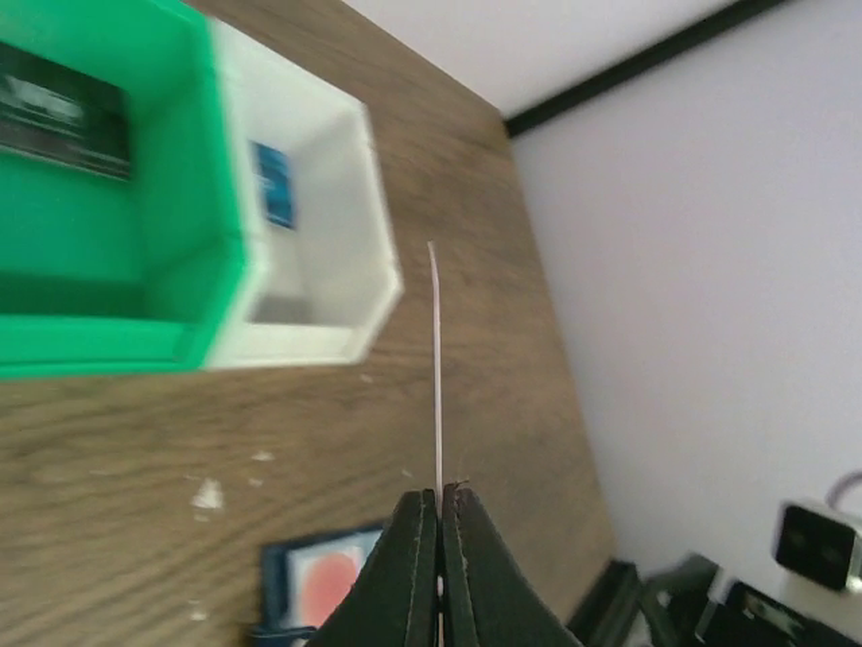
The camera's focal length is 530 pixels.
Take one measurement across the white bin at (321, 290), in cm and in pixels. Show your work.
True span ≈ 18.5 cm
Edges: (304, 364), (308, 71)
Span in the image = √((308 − 304)² + (364 − 71)²) = 293 px
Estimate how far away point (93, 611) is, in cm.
23.3
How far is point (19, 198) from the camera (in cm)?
24.9
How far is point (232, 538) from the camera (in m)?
0.29
